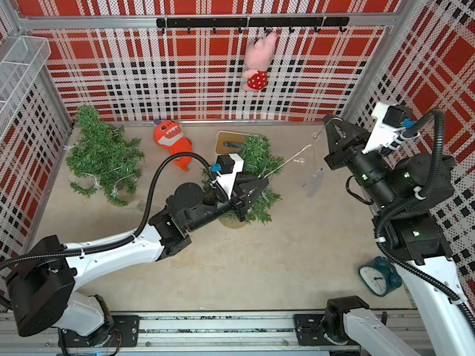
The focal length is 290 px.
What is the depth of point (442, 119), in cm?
35.8
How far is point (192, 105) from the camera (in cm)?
124.2
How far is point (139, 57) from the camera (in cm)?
104.2
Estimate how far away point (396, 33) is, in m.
0.931
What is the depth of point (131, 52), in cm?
102.3
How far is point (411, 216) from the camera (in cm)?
49.8
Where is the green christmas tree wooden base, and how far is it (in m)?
(100, 144), 0.768 m
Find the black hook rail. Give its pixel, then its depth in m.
(316, 21), 0.900 m
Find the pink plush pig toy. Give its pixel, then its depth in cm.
(259, 55), 92.5 cm
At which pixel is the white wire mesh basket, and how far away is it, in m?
(23, 64), 0.791 m
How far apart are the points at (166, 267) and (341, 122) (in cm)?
62.1
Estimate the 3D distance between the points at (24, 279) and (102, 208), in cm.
53.3
